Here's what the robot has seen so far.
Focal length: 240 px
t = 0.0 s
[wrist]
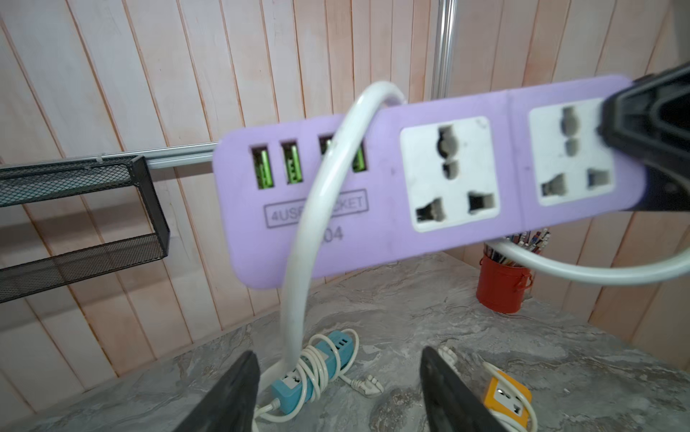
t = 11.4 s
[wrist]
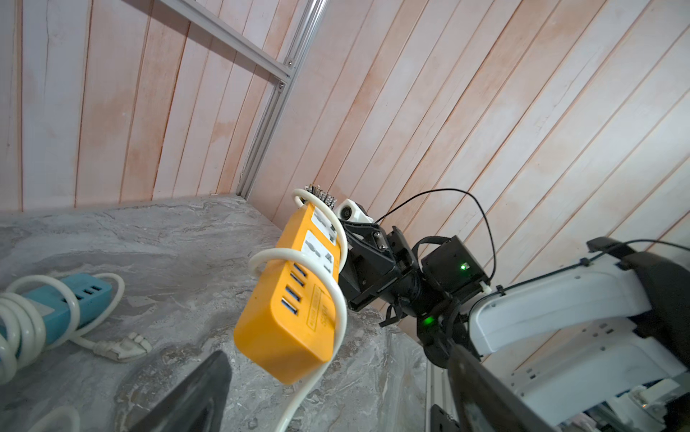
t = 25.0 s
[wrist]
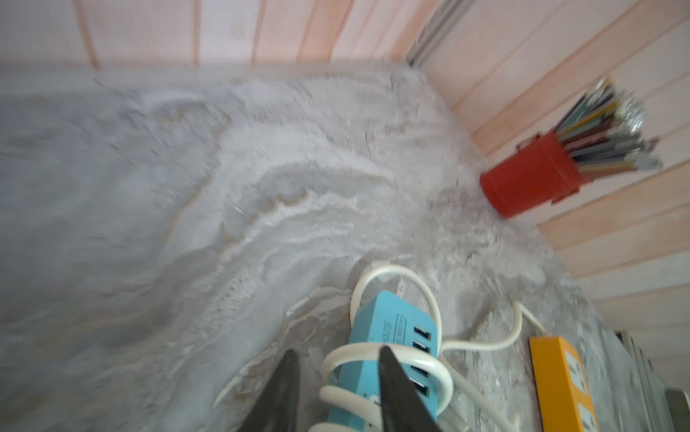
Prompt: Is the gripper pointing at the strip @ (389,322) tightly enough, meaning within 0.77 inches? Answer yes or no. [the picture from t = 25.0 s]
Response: no

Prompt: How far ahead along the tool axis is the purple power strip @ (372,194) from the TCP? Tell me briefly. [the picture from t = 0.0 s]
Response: Close to 0.5 inches.

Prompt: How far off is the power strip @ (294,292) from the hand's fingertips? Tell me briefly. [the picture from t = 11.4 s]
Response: Around 1.7 inches to the power strip @ (294,292).

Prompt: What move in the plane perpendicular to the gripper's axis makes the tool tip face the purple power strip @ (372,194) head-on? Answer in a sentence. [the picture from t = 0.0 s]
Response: Adjust 0.4 inches right and 2.3 inches up.

